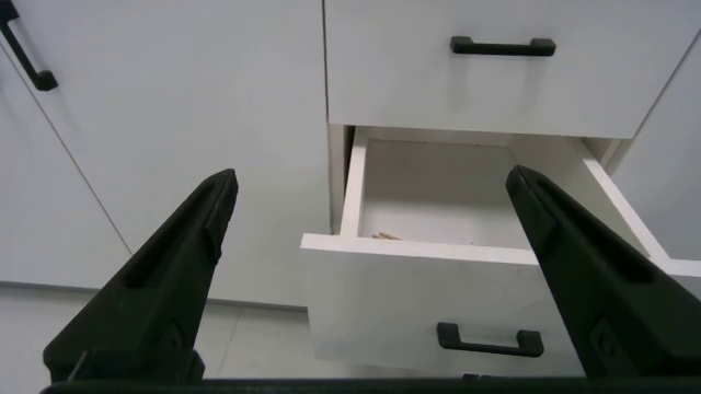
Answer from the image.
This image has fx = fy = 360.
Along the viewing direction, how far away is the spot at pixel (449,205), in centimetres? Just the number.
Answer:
58
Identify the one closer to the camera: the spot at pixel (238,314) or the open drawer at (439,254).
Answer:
open drawer at (439,254)
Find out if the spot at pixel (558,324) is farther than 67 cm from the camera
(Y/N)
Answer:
N
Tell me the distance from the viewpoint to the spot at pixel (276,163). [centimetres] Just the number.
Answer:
48
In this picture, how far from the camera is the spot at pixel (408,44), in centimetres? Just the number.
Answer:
38
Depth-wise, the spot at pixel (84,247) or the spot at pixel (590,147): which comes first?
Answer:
spot at pixel (590,147)
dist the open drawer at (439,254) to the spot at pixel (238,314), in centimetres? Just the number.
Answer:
61
